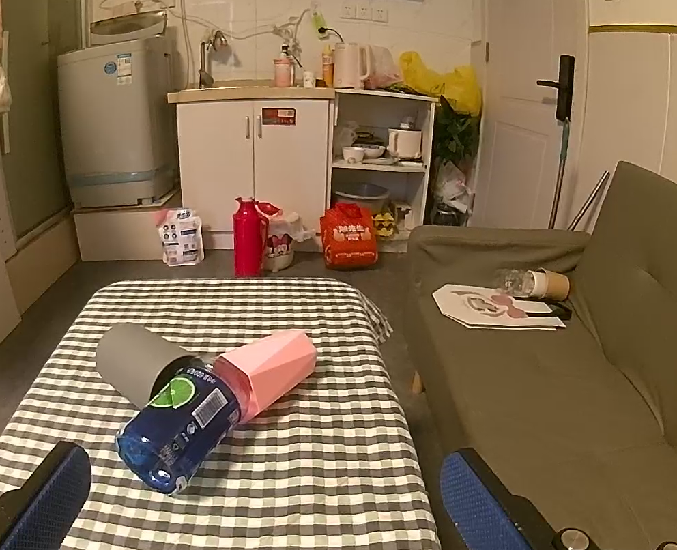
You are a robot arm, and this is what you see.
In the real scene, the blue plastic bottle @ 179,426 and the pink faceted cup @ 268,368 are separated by 10.3cm, point to point.
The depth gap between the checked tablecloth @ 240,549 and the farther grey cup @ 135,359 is 9.3cm.
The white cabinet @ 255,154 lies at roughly 187.4cm from the camera.
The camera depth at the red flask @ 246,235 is 165.6cm.
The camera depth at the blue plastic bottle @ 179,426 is 27.7cm.
